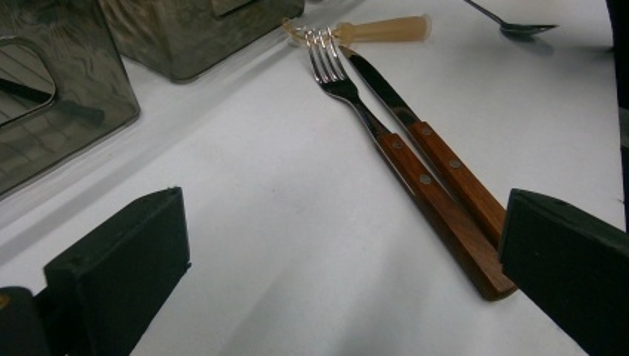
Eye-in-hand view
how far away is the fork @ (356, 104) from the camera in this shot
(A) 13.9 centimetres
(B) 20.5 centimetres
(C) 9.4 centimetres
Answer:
(B) 20.5 centimetres
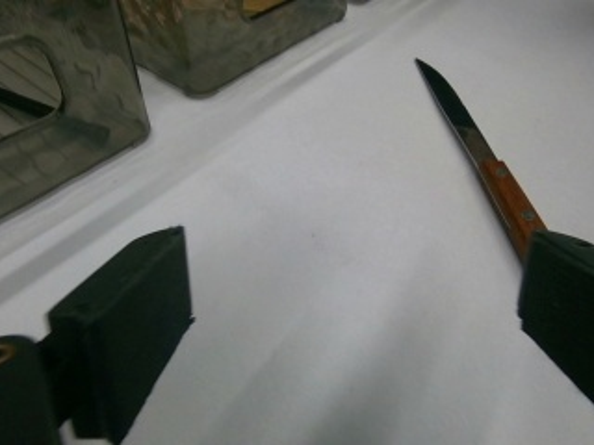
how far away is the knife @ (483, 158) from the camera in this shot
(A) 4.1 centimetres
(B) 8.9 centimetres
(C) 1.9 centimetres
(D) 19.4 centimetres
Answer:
(D) 19.4 centimetres
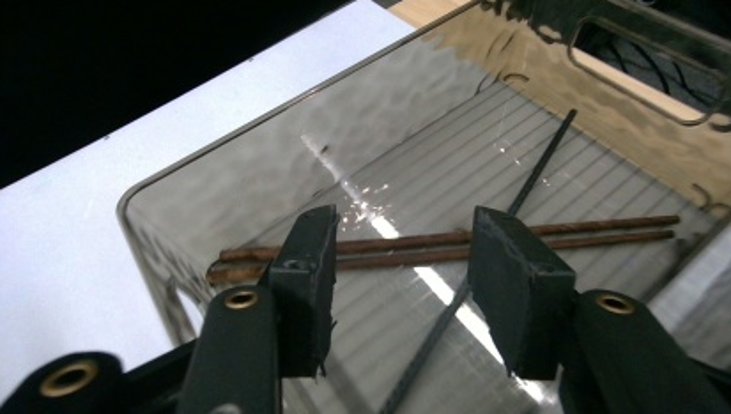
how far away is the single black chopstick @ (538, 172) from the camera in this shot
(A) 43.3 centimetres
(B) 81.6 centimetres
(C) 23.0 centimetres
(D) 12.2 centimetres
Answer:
(C) 23.0 centimetres
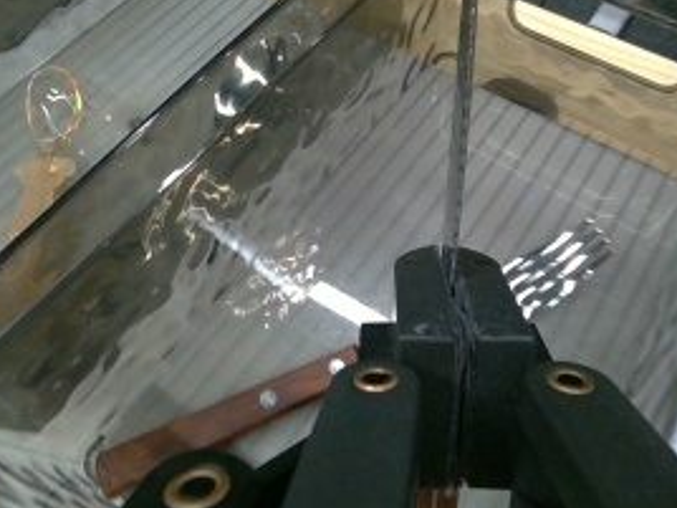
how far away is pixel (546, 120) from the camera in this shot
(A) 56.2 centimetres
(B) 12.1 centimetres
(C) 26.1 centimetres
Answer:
(C) 26.1 centimetres
